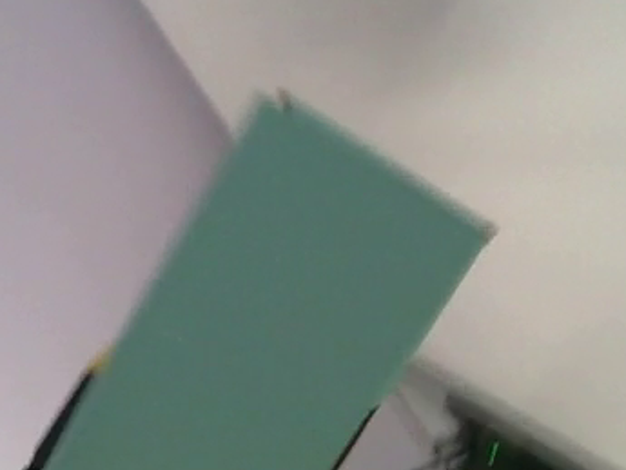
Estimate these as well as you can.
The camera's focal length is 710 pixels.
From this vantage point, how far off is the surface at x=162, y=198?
Close to 0.736 meters.
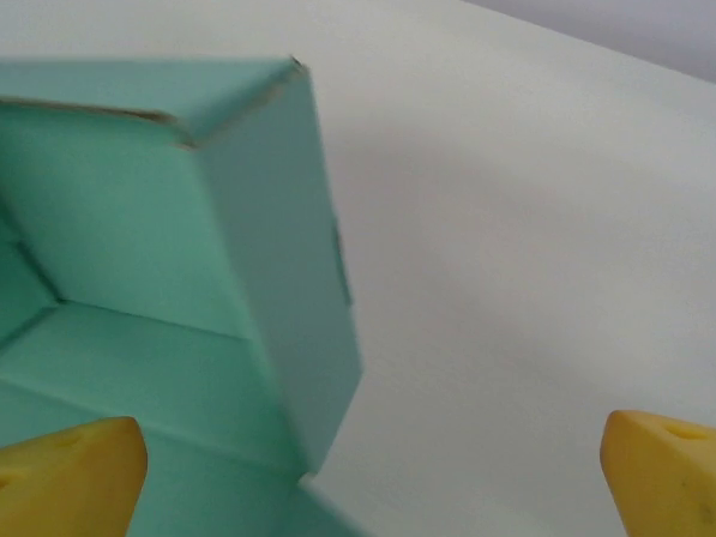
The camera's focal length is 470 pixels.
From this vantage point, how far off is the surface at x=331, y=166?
Close to 0.315 meters.
